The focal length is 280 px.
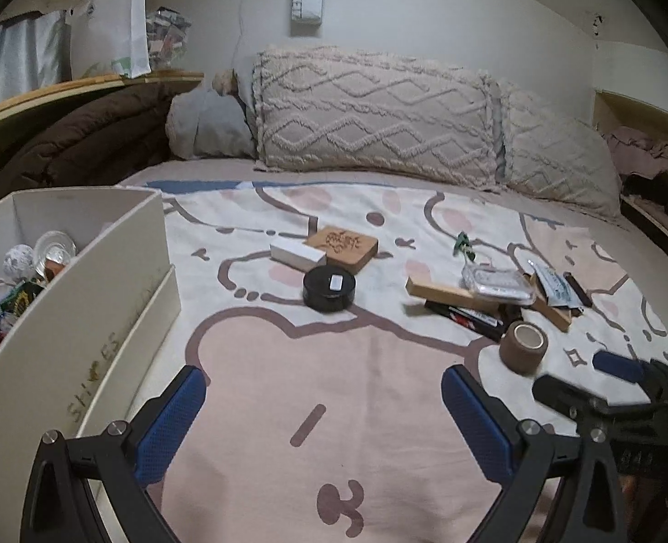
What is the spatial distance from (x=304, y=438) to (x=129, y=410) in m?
0.13

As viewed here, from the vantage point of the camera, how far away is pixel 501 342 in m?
0.20

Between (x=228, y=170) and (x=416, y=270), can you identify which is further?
(x=228, y=170)

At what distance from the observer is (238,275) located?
0.915ft

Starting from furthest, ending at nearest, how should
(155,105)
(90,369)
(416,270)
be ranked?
(155,105) > (416,270) > (90,369)

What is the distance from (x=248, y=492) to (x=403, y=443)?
0.10m

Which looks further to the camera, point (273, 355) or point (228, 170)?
point (228, 170)

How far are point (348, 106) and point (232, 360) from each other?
634 mm

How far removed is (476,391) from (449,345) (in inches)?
5.29

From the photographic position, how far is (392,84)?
0.59 meters

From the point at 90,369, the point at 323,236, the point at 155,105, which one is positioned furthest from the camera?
the point at 155,105

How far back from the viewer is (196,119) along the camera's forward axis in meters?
0.62

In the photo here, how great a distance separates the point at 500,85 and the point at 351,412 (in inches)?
37.95

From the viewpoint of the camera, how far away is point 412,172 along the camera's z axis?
26.59 inches

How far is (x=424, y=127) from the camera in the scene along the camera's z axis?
24.78 inches

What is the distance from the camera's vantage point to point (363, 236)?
1.086ft

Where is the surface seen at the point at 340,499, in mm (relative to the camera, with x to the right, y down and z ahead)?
(5, 124, 116)

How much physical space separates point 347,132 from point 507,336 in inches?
23.15

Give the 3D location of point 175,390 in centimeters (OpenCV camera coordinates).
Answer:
(-5.7, 4.2, 8.2)

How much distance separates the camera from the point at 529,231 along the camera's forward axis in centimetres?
39.2

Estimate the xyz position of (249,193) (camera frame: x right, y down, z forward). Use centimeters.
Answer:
(-12.9, -12.1, 40.9)

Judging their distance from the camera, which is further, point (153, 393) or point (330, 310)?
point (330, 310)

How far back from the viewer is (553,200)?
0.70 m
